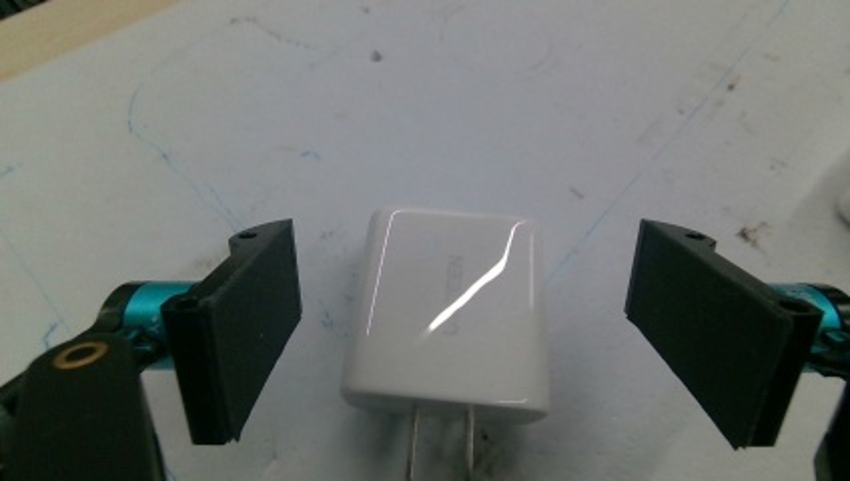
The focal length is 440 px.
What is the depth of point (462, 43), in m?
0.190
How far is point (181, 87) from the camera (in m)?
0.172
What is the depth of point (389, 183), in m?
0.152
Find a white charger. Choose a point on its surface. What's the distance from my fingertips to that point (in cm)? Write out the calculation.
Where the fingertips would meet: at (462, 269), depth ≈ 11.4 cm
White charger: at (448, 353), depth ≈ 9.6 cm
Forward = object depth - fingertip depth = 9.6 - 11.4 = -1.8 cm
Right of the fingertips ≈ -0.5 cm
Down from the fingertips ≈ 1.7 cm
Straight-line distance = √(forward² + right² + down²) = √((-1.8)² + (-0.5)² + 1.7²) = 2.5 cm
